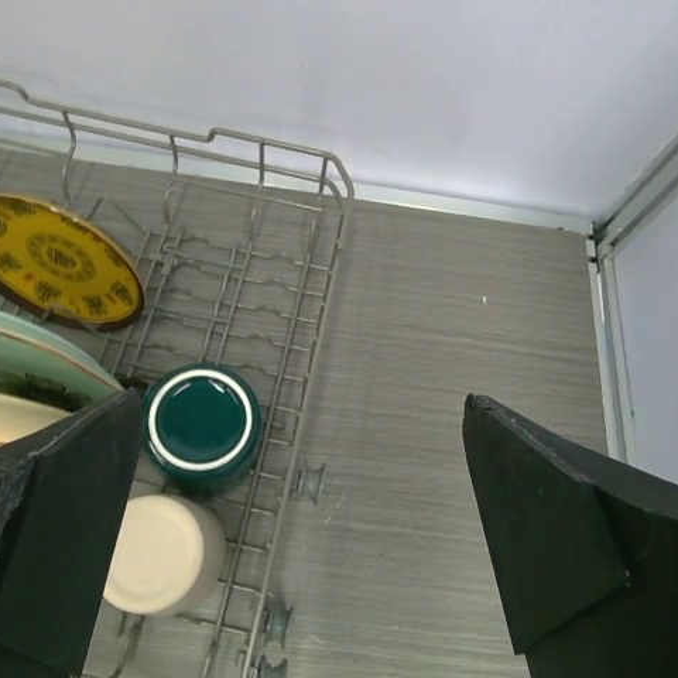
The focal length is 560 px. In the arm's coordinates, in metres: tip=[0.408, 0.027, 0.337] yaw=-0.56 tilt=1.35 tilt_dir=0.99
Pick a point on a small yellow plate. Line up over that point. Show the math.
Small yellow plate: pixel (51, 262)
Where the gripper would land: (275, 545)
Offset right in the image ≈ -0.190 m
Offset up in the image ≈ 0.205 m
Image right, in the arm's axes = (cos(yaw), sin(yaw)) = (cos(-0.56), sin(-0.56)) = (0.847, -0.531)
Image up, in the arm's axes = (-sin(yaw), cos(yaw)) = (0.531, 0.847)
Move = offset right · image right + offset up · image up = -0.190 · (0.847, -0.531) + 0.205 · (0.531, 0.847) = (-0.052, 0.275) m
Target = tip + move = (0.408, 0.027) + (-0.052, 0.275) = (0.356, 0.302) m
Length of the move = √((-0.052)² + 0.275²) = 0.280 m
Already lined up (within 0.02 m)? 0.280 ≥ 0.02, so no
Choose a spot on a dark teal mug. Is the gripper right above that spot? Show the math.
Dark teal mug: pixel (202, 410)
Where the gripper would land: (275, 545)
Offset right in the image ≈ -0.054 m
Offset up in the image ≈ 0.077 m
Image right, in the arm's axes = (cos(yaw), sin(yaw)) = (cos(-0.56), sin(-0.56)) = (0.847, -0.531)
Image up, in the arm's axes = (-sin(yaw), cos(yaw)) = (0.531, 0.847)
Move = offset right · image right + offset up · image up = -0.054 · (0.847, -0.531) + 0.077 · (0.531, 0.847) = (-0.005, 0.094) m
Target = tip + move = (0.408, 0.027) + (-0.005, 0.094) = (0.403, 0.121) m
Length of the move = √((-0.005)² + 0.094²) = 0.094 m
Lined up (within 0.02 m)? 0.094 ≥ 0.02, so no
